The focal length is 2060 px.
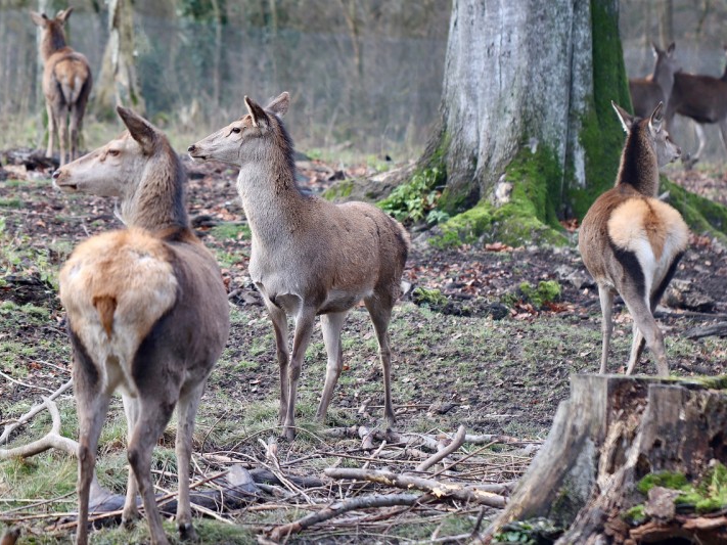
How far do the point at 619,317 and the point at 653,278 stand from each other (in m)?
3.55

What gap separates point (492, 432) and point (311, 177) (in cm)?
1694

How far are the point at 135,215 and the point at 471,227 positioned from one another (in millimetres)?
11780

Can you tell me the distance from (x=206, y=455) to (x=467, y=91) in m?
12.3

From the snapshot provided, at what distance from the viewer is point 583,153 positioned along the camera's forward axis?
23678mm

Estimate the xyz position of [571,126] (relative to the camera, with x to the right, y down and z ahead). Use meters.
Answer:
(2.38, -1.68, 23.68)

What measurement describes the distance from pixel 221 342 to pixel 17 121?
29.4 meters

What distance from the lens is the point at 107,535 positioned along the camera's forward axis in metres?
9.26

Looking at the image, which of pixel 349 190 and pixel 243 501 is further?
pixel 349 190

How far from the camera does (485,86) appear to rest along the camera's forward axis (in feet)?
76.1

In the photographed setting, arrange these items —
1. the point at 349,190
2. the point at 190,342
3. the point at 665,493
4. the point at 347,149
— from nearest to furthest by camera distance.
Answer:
the point at 665,493 → the point at 190,342 → the point at 349,190 → the point at 347,149

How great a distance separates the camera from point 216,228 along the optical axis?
2401 centimetres

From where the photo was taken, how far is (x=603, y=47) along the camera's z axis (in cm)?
2435

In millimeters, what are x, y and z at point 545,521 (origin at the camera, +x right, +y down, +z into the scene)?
(719, 986, 8158)

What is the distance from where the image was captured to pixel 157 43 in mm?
56894

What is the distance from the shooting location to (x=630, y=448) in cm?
792

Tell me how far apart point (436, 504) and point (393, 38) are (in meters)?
47.1

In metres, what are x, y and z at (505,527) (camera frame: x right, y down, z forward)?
(0.56, 1.01, 8.18)

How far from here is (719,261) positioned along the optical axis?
22649 mm

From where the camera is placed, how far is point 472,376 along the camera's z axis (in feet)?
52.6

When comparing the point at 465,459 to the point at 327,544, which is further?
the point at 465,459

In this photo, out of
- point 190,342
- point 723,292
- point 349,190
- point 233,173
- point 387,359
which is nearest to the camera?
point 190,342

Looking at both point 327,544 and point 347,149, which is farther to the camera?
point 347,149
